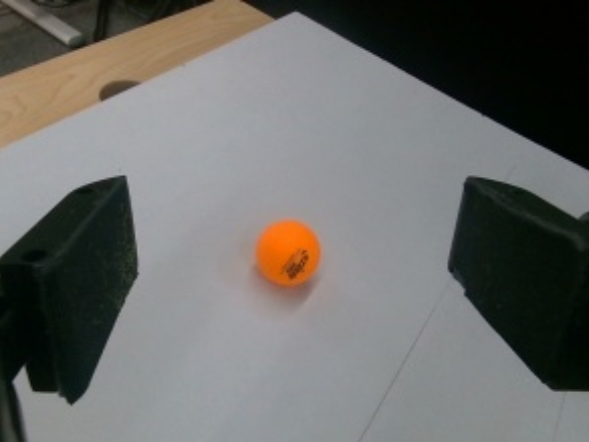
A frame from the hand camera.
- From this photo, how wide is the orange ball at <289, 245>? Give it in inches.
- 1.5 in
